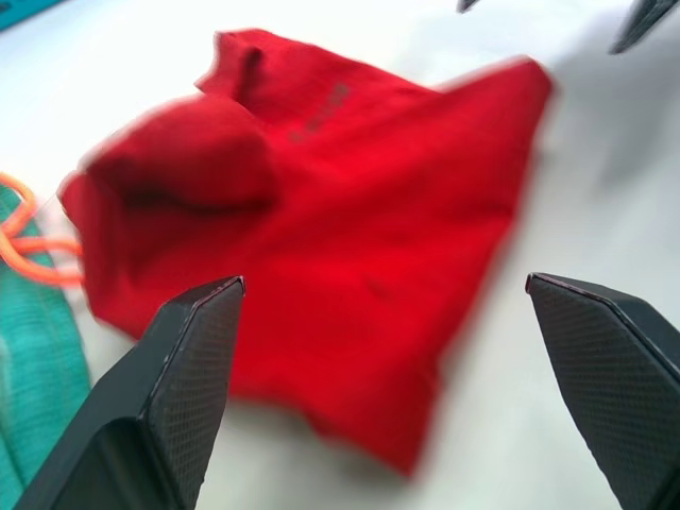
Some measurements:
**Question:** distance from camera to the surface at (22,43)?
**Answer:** The distance from the camera to the surface at (22,43) is 42.6 centimeters.

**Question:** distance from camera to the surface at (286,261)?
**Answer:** The distance from the camera to the surface at (286,261) is 15.9 centimeters.

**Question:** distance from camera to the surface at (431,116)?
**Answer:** The distance from the camera to the surface at (431,116) is 19.3 centimeters.

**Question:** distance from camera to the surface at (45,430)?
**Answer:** The distance from the camera to the surface at (45,430) is 15.1 centimeters.

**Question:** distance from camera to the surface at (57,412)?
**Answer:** The distance from the camera to the surface at (57,412) is 15.6 centimeters.

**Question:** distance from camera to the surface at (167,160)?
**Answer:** The distance from the camera to the surface at (167,160) is 15.1 centimeters.

